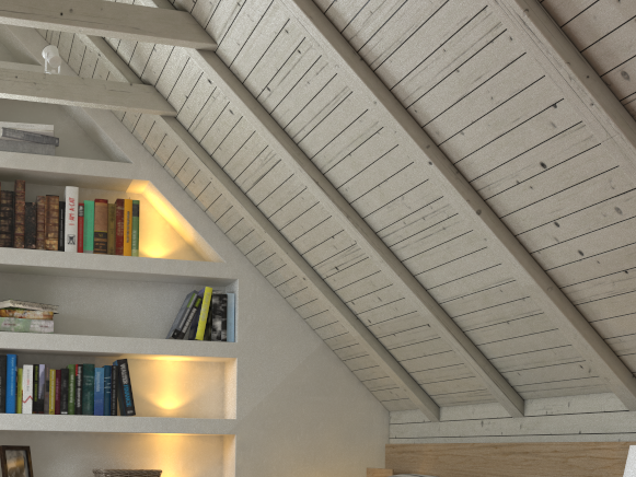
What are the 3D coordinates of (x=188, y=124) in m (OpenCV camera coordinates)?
(-0.47, -0.40, 3.56)

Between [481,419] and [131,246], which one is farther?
[131,246]

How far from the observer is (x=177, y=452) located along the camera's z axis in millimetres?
4024

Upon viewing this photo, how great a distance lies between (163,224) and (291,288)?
0.67 m

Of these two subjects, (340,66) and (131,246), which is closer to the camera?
(340,66)

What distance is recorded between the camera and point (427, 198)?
2.75 meters

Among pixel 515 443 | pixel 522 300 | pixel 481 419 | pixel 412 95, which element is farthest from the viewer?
pixel 481 419

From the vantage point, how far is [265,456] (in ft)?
12.9

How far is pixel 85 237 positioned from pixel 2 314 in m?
0.47

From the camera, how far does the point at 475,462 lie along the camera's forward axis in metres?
3.21

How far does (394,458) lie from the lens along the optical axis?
382 cm

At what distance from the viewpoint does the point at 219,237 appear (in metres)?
4.07

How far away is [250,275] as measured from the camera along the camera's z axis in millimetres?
4085

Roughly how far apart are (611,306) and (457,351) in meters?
0.77

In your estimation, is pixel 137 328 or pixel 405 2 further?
pixel 137 328

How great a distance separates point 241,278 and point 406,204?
4.49 feet

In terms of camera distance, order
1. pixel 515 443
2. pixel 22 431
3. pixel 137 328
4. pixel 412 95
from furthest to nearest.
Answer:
pixel 137 328 → pixel 22 431 → pixel 515 443 → pixel 412 95

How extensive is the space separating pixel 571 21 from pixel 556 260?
28.8 inches

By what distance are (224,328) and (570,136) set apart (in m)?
2.15

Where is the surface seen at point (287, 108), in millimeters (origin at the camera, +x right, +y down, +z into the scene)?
(-94, -376, 2971)

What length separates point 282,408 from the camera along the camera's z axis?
401cm

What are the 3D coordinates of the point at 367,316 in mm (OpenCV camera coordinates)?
(183, 291, 3617)

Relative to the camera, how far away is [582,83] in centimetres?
199
